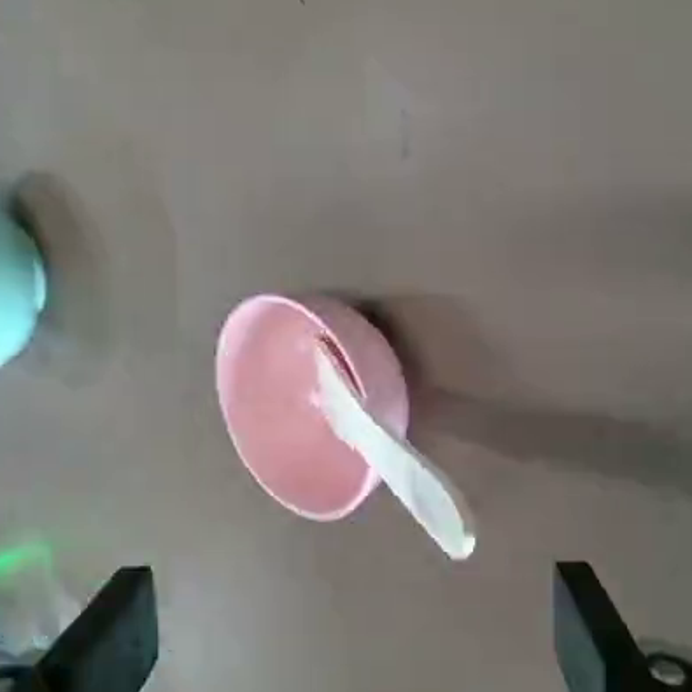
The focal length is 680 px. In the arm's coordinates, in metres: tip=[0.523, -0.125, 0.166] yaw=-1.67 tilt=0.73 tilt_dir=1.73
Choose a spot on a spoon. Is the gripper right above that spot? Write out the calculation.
Spoon: at (421, 486)
Where the gripper would land: (646, 374)
Offset right in the image ≈ -0.039 m
Offset up in the image ≈ -0.023 m
Image right, in the arm's axes = (cos(yaw), sin(yaw)) = (cos(-1.67), sin(-1.67)) = (-0.099, -0.995)
Image up, in the arm's axes = (-sin(yaw), cos(yaw)) = (0.995, -0.099)
Move = offset right · image right + offset up · image up = -0.039 · (-0.099, -0.995) + (-0.023) · (0.995, -0.099) = (-0.019, 0.041) m
New position = tip + move = (0.523, -0.125) + (-0.019, 0.041) = (0.504, -0.084) m
Distance to move = √((-0.019)² + 0.041²) = 0.045 m
Lined up (within 0.02 m)? 0.045 ≥ 0.02, so no
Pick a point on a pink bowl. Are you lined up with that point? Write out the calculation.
Pink bowl: at (284, 440)
Where the gripper would land: (646, 374)
Offset right in the image ≈ -0.190 m
Offset up in the image ≈ -0.074 m
Image right, in the arm's axes = (cos(yaw), sin(yaw)) = (cos(-1.67), sin(-1.67)) = (-0.099, -0.995)
Image up, in the arm's axes = (-sin(yaw), cos(yaw)) = (0.995, -0.099)
Move = offset right · image right + offset up · image up = -0.190 · (-0.099, -0.995) + (-0.074) · (0.995, -0.099) = (-0.055, 0.196) m
New position = tip + move = (0.523, -0.125) + (-0.055, 0.196) = (0.468, 0.071) m
Distance to move = √((-0.055)² + 0.196²) = 0.204 m
Lined up (within 0.02 m)? 0.204 ≥ 0.02, so no
